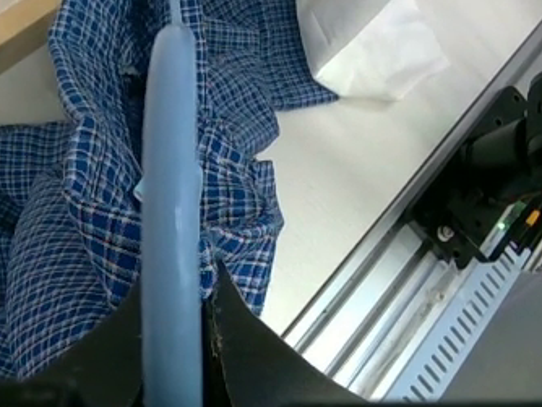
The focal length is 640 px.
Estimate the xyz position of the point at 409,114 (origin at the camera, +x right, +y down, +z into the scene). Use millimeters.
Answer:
(121, -80, 585)

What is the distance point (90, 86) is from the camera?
8.26 inches

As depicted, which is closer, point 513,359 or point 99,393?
point 99,393

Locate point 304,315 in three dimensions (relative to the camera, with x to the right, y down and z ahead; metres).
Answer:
(0.023, 0.084, 0.484)

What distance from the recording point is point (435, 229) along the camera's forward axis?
554 mm

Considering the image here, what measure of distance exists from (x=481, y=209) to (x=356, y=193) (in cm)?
11.7

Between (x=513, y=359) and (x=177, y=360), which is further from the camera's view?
(x=513, y=359)

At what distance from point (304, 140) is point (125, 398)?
45.9 cm

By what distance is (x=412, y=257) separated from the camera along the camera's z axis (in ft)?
1.790

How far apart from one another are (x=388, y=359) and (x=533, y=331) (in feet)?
0.511

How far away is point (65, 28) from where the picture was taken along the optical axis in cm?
23.3

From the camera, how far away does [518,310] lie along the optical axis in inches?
23.01

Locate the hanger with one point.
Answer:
(171, 206)

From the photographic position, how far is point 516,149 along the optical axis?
0.530 meters

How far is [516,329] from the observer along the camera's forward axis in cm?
57.8

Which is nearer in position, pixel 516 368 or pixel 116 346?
pixel 116 346

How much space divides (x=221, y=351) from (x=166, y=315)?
1.9 cm

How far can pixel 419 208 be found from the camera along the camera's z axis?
0.554 m
